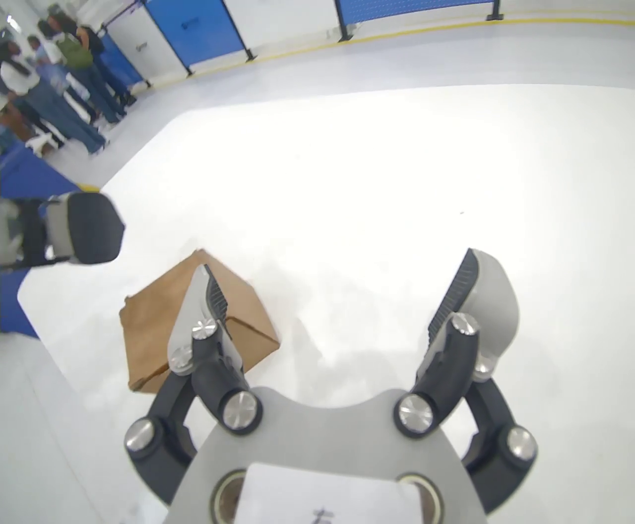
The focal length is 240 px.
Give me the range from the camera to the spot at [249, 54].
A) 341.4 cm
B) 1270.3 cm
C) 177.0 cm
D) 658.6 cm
A
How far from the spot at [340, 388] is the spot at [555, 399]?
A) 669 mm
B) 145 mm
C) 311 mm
B
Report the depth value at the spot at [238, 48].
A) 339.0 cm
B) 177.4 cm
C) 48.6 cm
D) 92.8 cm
A
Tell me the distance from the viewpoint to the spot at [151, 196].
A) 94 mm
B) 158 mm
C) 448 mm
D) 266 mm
C
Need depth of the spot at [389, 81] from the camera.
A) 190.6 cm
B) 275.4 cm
A
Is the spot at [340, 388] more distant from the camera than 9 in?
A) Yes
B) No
B
